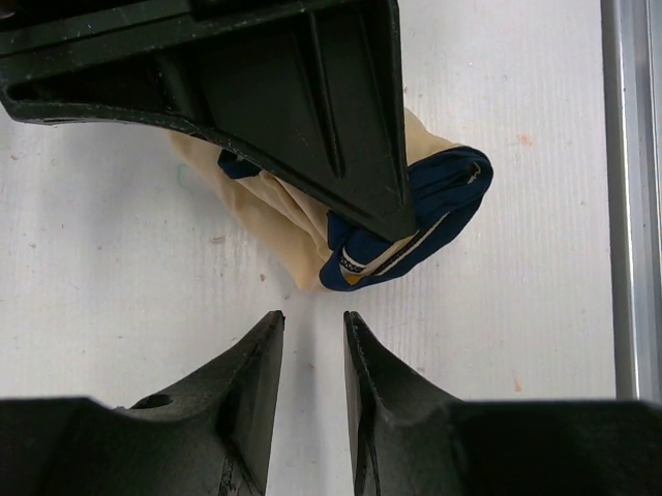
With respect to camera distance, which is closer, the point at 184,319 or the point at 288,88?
the point at 288,88

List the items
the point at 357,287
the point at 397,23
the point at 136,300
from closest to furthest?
the point at 397,23
the point at 357,287
the point at 136,300

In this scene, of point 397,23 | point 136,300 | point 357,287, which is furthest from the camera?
point 136,300

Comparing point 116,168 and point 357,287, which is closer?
point 357,287

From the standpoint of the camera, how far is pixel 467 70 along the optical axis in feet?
0.70

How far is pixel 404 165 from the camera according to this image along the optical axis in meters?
0.13

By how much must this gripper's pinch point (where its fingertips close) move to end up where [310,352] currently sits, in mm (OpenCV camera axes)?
(-5, 25, 48)

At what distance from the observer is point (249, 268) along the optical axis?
196 mm

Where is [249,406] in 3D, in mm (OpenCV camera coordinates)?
(-19, 33, 85)

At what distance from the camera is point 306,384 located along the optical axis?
7.70 inches

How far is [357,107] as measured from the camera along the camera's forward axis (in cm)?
11.8

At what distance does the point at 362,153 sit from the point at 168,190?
0.12 meters

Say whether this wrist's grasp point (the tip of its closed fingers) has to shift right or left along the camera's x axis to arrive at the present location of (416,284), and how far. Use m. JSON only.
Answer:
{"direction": "right", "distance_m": 0.048}

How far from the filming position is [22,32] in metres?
0.08

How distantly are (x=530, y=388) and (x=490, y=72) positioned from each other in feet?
0.55

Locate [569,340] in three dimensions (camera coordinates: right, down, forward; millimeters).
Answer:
(121, 46, 208)

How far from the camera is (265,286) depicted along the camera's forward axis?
0.645 ft

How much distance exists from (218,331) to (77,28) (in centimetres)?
13.8

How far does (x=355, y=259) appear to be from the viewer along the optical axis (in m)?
0.14

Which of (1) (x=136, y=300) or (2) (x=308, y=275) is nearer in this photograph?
(2) (x=308, y=275)

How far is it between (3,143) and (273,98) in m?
0.16

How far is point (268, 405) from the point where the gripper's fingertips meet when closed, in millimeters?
43

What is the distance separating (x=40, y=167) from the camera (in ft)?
0.62

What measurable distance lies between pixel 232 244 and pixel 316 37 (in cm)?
11.6

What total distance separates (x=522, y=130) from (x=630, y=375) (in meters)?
0.14

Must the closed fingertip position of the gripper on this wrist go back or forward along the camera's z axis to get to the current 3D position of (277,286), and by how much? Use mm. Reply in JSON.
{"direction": "forward", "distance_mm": 49}

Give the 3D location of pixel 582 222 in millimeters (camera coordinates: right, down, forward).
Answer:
(131, -15, 213)
